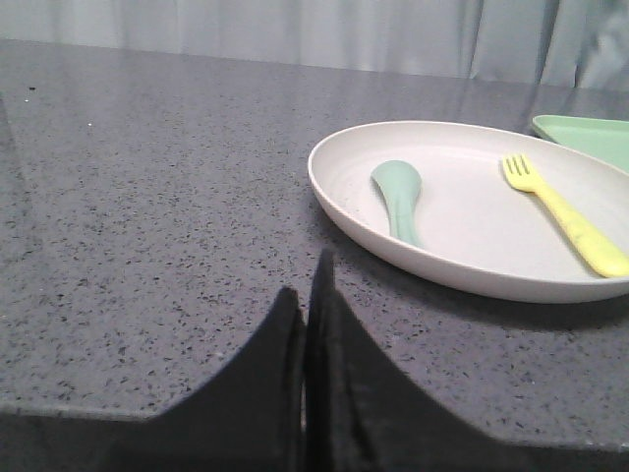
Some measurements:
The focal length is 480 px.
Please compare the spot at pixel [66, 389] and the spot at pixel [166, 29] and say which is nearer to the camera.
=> It looks like the spot at pixel [66, 389] is nearer.
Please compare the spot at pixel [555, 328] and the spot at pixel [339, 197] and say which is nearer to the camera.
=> It looks like the spot at pixel [555, 328] is nearer.
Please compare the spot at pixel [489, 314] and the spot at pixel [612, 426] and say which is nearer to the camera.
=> It looks like the spot at pixel [612, 426] is nearer.
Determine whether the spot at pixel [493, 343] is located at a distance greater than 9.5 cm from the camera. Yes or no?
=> yes
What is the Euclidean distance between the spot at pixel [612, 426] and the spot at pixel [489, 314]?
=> Close to 6.8 cm.
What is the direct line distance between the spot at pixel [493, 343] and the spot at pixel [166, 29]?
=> Around 67.9 cm, point to point.
